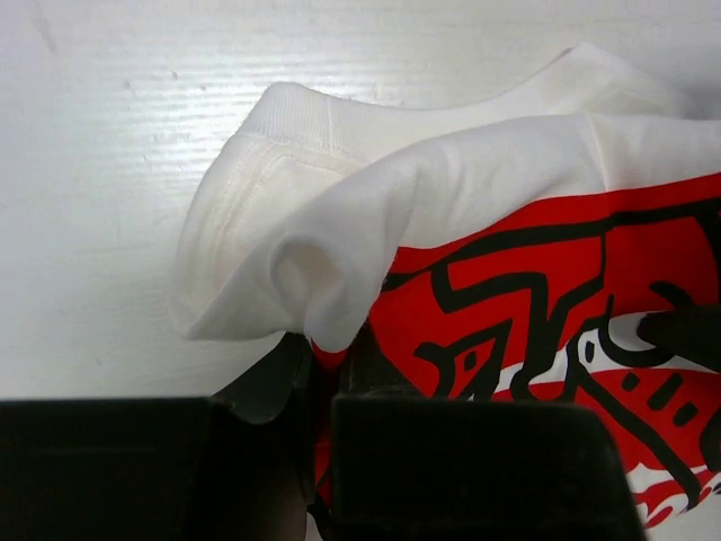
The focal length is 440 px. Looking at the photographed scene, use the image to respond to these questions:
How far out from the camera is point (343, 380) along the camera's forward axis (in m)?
0.089

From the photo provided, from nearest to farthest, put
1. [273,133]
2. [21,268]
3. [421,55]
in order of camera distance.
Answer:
[273,133]
[21,268]
[421,55]

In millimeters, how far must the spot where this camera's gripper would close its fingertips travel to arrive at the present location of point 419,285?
34

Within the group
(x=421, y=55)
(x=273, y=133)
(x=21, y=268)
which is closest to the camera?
(x=273, y=133)

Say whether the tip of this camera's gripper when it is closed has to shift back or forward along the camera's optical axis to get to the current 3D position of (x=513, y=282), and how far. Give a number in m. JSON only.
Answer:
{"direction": "forward", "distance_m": 0.026}

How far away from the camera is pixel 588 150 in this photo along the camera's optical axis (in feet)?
0.605

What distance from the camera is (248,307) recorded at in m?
0.144

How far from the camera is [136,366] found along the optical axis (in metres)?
0.188

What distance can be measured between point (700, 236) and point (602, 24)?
11.1cm

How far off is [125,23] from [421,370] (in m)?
0.174

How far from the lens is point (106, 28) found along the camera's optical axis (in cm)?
16.7

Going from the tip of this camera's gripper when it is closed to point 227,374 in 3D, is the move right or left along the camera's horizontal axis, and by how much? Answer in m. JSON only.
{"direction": "left", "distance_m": 0.050}

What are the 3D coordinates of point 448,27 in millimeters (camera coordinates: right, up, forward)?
(43, 110, 195)

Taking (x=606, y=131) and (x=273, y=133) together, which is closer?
(x=273, y=133)

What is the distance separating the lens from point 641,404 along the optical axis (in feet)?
0.626

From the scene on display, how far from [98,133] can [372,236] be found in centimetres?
11.9

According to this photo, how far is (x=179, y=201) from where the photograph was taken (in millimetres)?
182

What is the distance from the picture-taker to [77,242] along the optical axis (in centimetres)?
17.6

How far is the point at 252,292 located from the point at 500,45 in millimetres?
161

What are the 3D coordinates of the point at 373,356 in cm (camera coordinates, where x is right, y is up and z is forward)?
(0.5, -1.9, 10.2)

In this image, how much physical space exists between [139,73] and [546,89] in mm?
176

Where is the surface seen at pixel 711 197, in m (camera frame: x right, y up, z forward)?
(0.154, 0.033, 0.188)

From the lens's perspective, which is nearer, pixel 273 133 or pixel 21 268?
pixel 273 133

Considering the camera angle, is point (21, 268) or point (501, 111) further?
point (501, 111)

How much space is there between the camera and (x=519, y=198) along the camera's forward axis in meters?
0.169

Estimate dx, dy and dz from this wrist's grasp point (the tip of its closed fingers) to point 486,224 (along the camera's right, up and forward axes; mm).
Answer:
(56, 36, 18)
